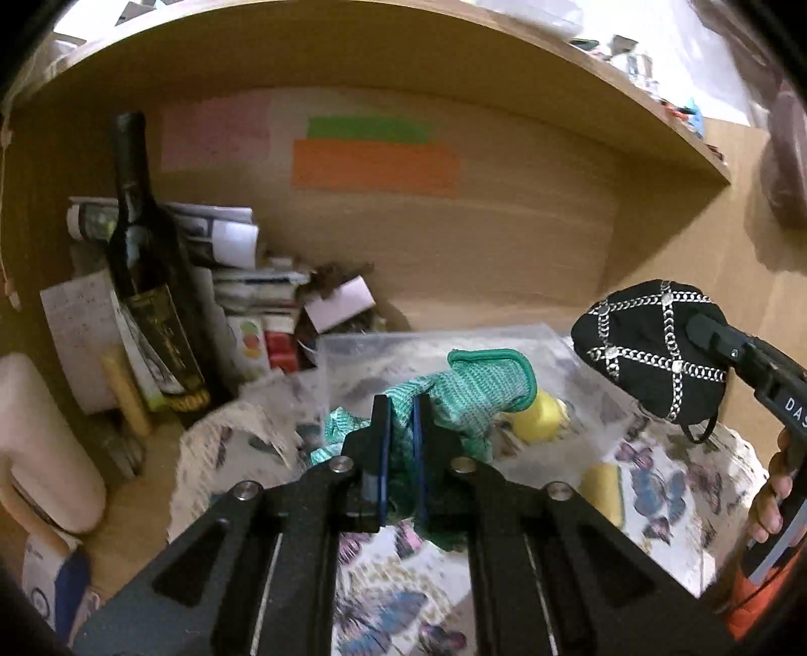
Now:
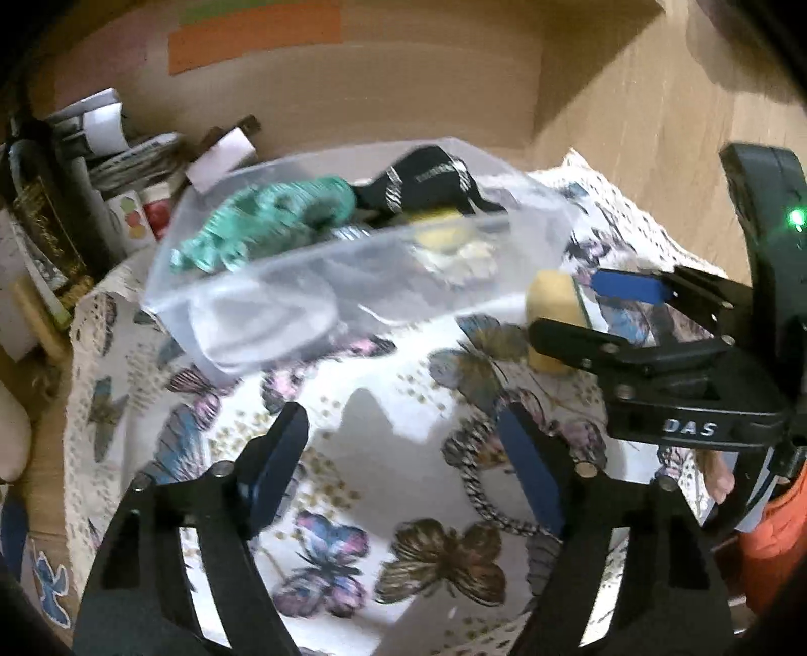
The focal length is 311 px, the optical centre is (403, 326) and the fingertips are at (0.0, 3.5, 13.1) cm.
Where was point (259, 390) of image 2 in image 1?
[393, 540]
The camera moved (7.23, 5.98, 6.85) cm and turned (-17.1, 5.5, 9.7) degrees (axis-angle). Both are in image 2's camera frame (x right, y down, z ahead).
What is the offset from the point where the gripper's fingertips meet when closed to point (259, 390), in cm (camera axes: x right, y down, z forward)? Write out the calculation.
Same point in image 1: (393, 540)
Lens distortion: too large to triangulate
Depth ≈ 15.4 cm
Right of the camera ≈ -7.8 cm
Down from the camera ≈ 3.5 cm
Offset = (right, down, depth) − fingertips = (-7.8, 3.5, 15.4) − (0.0, 3.5, 13.1) = (-7.8, 0.0, 2.3) cm
If I closed now, would that point be between the fingertips? no
